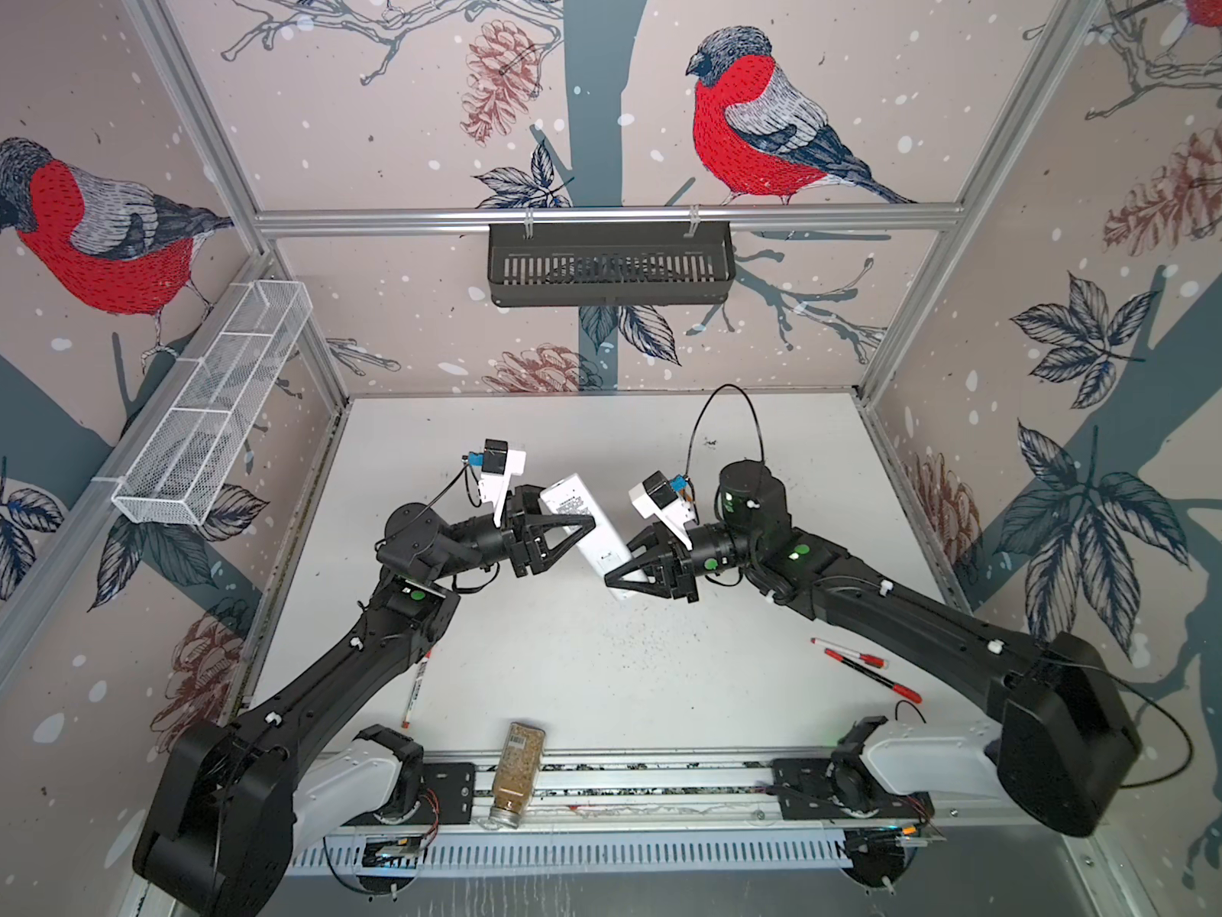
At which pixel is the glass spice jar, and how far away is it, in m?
(519, 759), 0.734 m
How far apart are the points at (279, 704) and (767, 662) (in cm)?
69.2
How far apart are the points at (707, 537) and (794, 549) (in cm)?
9.7
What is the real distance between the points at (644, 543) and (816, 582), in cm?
19.9
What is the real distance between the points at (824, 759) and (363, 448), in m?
0.984
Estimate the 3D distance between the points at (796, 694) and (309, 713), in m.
0.684
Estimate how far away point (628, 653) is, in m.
0.877
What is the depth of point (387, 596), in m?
0.610
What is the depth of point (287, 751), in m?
0.430
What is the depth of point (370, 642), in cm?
54.4
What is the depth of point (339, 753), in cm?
60.2
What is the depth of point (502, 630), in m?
0.905
